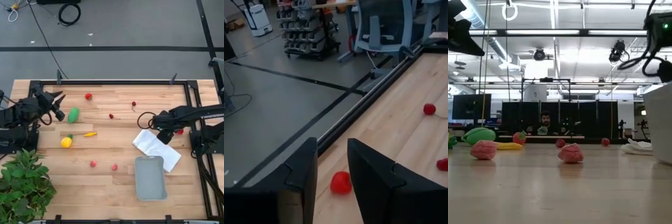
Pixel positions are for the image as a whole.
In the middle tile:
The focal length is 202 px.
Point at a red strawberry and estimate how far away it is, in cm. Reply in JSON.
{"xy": [341, 182], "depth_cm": 34.1}
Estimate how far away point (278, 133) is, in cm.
200.2
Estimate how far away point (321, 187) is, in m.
0.375
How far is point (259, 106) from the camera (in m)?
2.561
